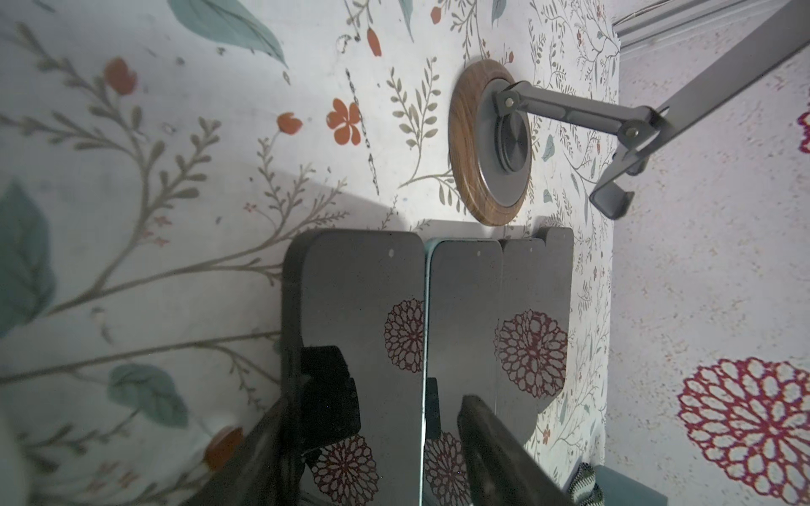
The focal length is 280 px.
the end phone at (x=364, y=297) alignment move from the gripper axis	left by 0.2 in, then up by 1.1 in
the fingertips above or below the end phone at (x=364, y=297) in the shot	below
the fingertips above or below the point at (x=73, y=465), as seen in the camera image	above
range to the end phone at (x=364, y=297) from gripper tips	1.4 in
